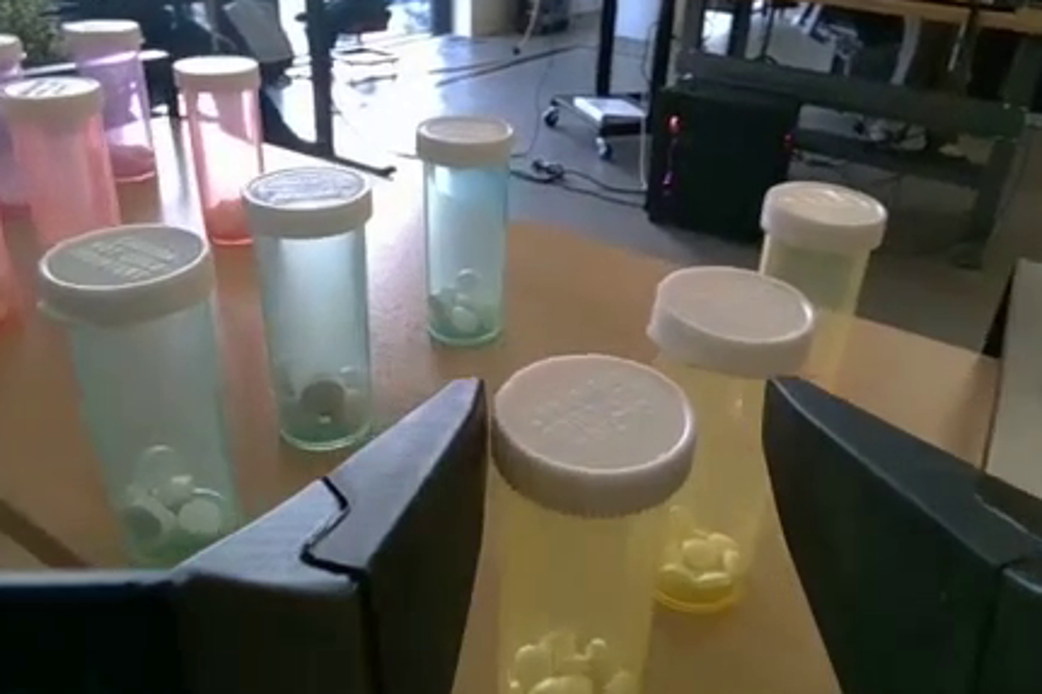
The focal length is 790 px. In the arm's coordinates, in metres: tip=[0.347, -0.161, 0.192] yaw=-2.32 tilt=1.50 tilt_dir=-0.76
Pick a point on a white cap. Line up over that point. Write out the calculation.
White cap: pixel (728, 313)
Where the gripper would land: (615, 691)
Error right in the image ≈ 0.016 m
Error up in the image ≈ 0.023 m
Image right, in the arm's axes = (cos(yaw), sin(yaw)) = (cos(-2.32), sin(-2.32)) = (-0.681, -0.732)
Image up, in the arm's axes = (-sin(yaw), cos(yaw)) = (0.732, -0.681)
Move = error right * image right + error up * image up = 0.016 * (-0.681, -0.732) + 0.023 * (0.732, -0.681) = (0.006, -0.027) m
New position = tip + move = (0.347, -0.161) + (0.006, -0.027) = (0.353, -0.188) m
Length of the move = sqrt(0.006^2 + (-0.027)^2) = 0.028 m
Lined up before the move (within 0.02 m)? 0.028 >= 0.02, so no
